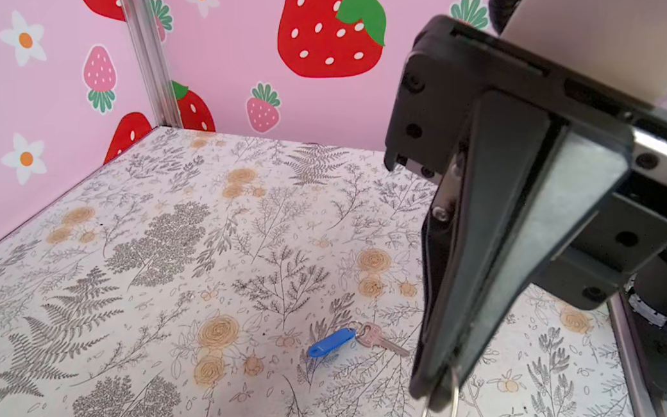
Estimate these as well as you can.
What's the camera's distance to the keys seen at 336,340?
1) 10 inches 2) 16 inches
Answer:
2
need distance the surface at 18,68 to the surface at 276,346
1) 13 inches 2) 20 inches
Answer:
2
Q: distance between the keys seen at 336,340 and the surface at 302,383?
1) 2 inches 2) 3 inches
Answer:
1
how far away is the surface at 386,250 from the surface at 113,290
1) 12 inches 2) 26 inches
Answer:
1
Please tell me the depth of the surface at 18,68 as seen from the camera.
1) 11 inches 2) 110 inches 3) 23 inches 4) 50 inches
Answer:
3
